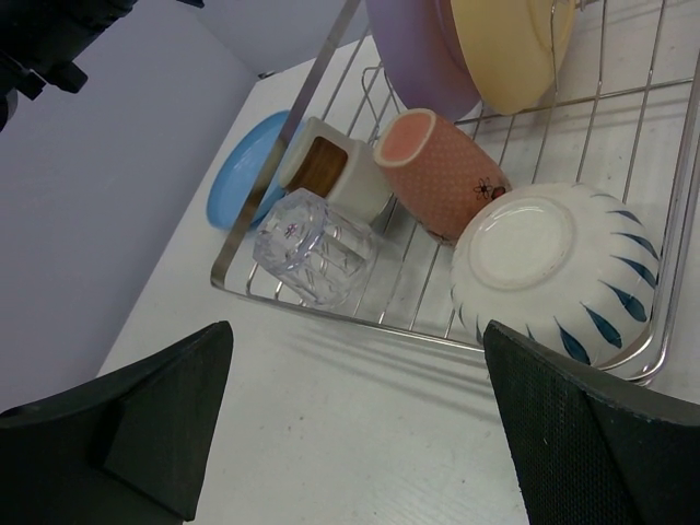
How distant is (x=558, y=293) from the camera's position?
199 millimetres

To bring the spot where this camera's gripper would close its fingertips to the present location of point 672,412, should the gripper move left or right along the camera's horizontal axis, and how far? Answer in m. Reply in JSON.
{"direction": "right", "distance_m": 0.051}

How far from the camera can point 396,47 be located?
27.4cm

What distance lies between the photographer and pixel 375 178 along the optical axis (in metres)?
0.346

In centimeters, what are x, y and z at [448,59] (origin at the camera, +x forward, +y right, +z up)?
(28.6, 6.0, 14.0)

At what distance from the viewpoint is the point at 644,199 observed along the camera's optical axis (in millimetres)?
268

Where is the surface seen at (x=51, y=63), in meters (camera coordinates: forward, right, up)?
(0.282, -0.203, 0.136)

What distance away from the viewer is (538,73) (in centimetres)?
28.3

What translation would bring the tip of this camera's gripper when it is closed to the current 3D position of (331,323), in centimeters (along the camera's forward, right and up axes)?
(25.1, -2.3, -3.2)

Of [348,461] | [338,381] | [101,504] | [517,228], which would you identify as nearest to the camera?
[101,504]

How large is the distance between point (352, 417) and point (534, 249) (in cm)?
19.9

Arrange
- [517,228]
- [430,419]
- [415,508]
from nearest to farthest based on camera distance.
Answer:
[517,228] < [415,508] < [430,419]

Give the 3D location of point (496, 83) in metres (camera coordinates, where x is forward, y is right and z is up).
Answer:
(0.268, 0.086, 0.117)

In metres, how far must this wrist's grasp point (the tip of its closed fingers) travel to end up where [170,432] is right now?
0.068

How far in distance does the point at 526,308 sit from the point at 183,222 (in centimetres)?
68.6

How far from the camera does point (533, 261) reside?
0.209m

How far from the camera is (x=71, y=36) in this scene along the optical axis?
0.274 metres

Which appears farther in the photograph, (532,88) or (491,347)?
(532,88)

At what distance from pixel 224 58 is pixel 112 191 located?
34.1 cm

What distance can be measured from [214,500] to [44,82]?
1.192ft

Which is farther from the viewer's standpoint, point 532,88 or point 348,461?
point 348,461

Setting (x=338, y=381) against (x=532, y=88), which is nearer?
(x=532, y=88)

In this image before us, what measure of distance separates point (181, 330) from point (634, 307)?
536mm

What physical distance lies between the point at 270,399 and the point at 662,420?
0.381 meters

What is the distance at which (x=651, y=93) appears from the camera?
0.977 ft

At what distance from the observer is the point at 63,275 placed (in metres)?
0.678

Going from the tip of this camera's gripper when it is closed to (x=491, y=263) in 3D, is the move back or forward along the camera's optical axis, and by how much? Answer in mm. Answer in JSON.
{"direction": "forward", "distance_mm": 75}
